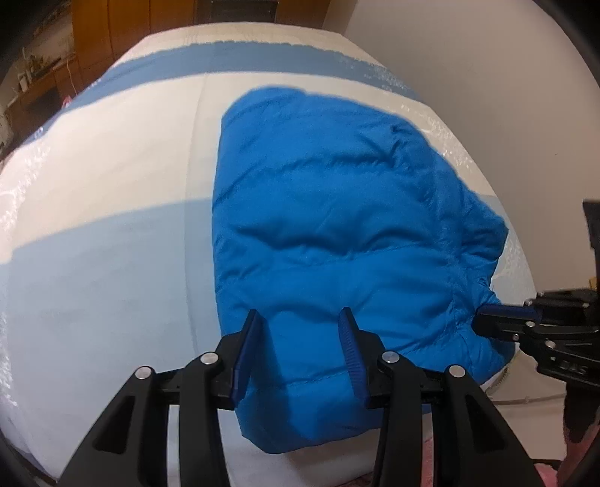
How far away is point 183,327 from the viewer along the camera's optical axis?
0.567ft

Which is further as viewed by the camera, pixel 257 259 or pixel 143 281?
pixel 143 281

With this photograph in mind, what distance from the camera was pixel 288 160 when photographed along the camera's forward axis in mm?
157

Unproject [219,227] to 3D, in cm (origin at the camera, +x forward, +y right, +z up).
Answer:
(15.7, -5.7, 2.0)

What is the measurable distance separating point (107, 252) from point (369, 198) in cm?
24.9

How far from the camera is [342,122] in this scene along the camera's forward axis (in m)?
0.166

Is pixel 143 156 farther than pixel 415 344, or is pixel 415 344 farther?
pixel 143 156

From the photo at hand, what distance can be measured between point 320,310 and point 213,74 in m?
0.476

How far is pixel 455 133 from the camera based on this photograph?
0.468 m

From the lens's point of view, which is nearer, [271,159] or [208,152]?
[271,159]

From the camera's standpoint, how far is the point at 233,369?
0.073m

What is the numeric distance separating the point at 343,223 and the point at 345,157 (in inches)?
2.11

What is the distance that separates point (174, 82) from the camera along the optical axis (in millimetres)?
302

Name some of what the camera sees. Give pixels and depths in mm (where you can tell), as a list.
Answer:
- plain wall (488, 75)
- bright blue padded jacket (337, 224): 145 mm
- wooden wardrobe (112, 38)

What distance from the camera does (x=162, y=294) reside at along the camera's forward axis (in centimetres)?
17.9

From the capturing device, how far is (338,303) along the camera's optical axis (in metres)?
0.133

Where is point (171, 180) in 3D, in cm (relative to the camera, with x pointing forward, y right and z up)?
(22.3, -14.6, 8.5)

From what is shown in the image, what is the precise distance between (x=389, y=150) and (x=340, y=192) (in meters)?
0.065
